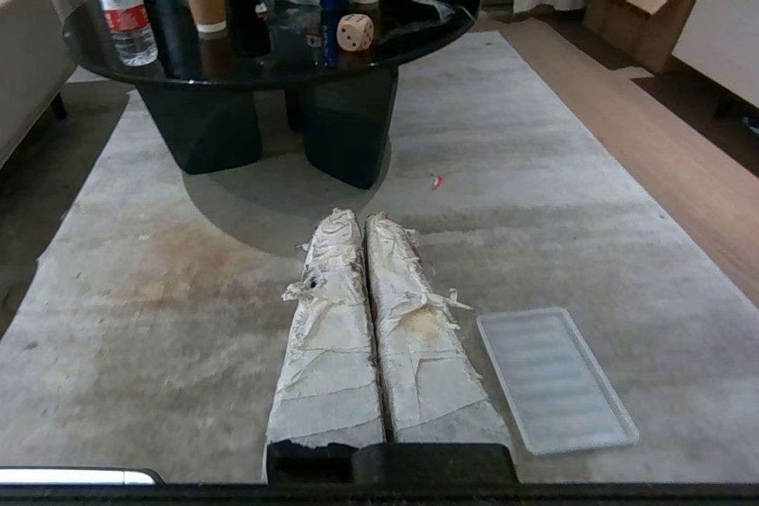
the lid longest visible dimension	27.1 centimeters
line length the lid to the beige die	70.5 centimeters
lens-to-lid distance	79.9 centimeters
